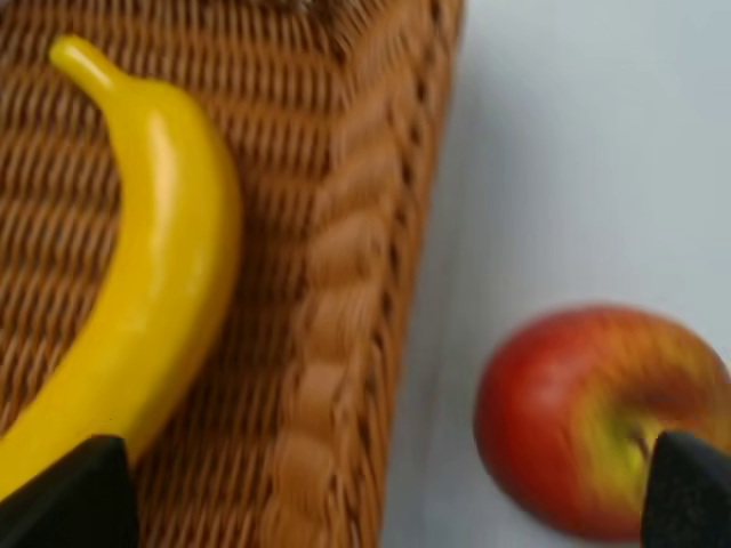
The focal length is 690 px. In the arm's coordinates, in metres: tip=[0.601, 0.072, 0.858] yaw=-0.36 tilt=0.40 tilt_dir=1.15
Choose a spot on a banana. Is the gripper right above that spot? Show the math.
Banana: pixel (135, 356)
Where the gripper would land: (375, 401)
Offset right in the image ≈ -0.071 m
Offset up in the image ≈ 0.009 m
Image right, in the arm's axes = (cos(yaw), sin(yaw)) = (cos(-0.36), sin(-0.36)) = (0.936, -0.352)
Image up, in the arm's axes = (-sin(yaw), cos(yaw)) = (0.352, 0.936)
Move = offset right * image right + offset up * image up = -0.071 * (0.936, -0.352) + 0.009 * (0.352, 0.936) = (-0.063, 0.033) m
Target = tip + move = (0.601, 0.072) + (-0.063, 0.033) = (0.538, 0.105) m
Length of the move = sqrt((-0.063)^2 + 0.033^2) = 0.071 m
Lined up (within 0.02 m)? 0.071 >= 0.02, so no
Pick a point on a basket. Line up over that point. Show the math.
Basket: pixel (323, 91)
Where the gripper would land: (375, 401)
Offset right in the image ≈ -0.015 m
Offset up in the image ≈ 0.104 m
Image right, in the arm's axes = (cos(yaw), sin(yaw)) = (cos(-0.36), sin(-0.36)) = (0.936, -0.352)
Image up, in the arm's axes = (-sin(yaw), cos(yaw)) = (0.352, 0.936)
Move = offset right * image right + offset up * image up = -0.015 * (0.936, -0.352) + 0.104 * (0.352, 0.936) = (0.023, 0.103) m
Target = tip + move = (0.601, 0.072) + (0.023, 0.103) = (0.624, 0.175) m
Length of the move = sqrt(0.023^2 + 0.103^2) = 0.106 m
Lined up to begin with (within 0.02 m)? 0.106 >= 0.02, so no
